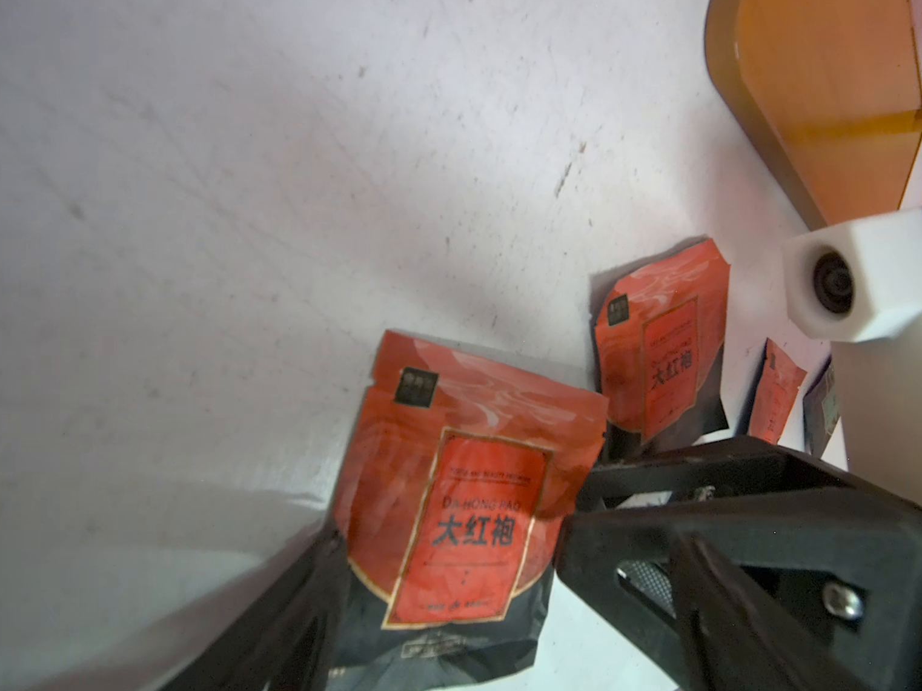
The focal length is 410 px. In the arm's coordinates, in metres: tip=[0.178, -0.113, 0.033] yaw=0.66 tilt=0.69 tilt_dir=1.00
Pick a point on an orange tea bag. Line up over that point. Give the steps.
Orange tea bag: at (466, 502)
Going straight down, the gripper lands at: (465, 510)
Error right in the picture: about 0.000 m
Error up in the picture: about 0.002 m
Picture right, in the arm's axes = (cos(yaw), sin(yaw)) = (cos(0.66), sin(0.66)) = (0.790, 0.613)
Picture up, in the arm's axes = (-sin(yaw), cos(yaw)) = (-0.613, 0.790)
Move = error right * picture right + error up * picture up = 0.000 * (0.790, 0.613) + 0.002 * (-0.613, 0.790) = (-0.001, 0.002) m
Target = tip + move = (0.178, -0.113) + (-0.001, 0.002) = (0.177, -0.111) m
Distance to move = sqrt((-0.001)^2 + 0.002^2) = 0.002 m
Lined up before the move (within 0.02 m)? 0.002 < 0.02, so yes
